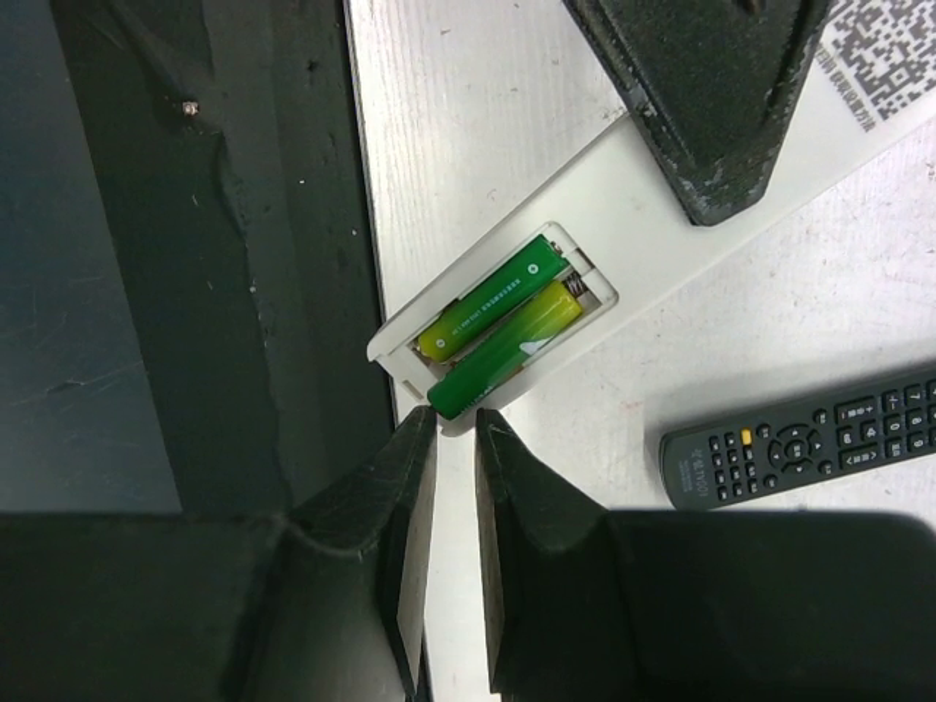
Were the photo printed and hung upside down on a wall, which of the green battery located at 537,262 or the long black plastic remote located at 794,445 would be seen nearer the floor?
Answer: The green battery.
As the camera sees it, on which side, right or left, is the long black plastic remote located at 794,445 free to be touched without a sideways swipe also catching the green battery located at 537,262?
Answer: Right.
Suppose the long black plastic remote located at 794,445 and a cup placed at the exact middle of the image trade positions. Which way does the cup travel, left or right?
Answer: Right.
